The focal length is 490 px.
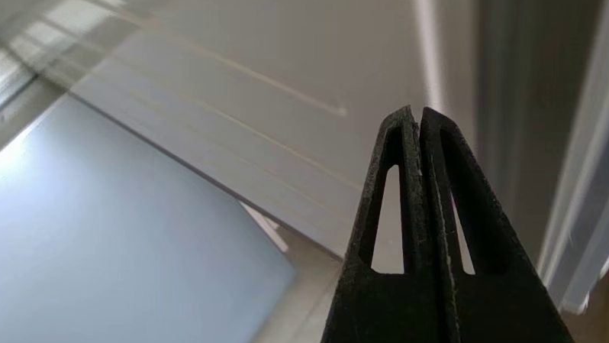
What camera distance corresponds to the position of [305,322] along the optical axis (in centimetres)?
121.8

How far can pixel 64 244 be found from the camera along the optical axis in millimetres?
692

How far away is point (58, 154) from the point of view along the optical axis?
63.8cm

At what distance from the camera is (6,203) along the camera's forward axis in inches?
24.12

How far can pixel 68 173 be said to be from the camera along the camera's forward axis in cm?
65.7

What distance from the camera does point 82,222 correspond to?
70.0 cm

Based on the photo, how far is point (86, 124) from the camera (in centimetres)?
65.0

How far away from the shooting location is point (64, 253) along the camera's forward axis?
0.70 m

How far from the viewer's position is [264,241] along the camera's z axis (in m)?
1.06

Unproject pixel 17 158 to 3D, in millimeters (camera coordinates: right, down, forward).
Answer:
(-319, -16, 604)

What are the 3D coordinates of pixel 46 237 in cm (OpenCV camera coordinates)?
(-31.7, 8.0, 66.7)
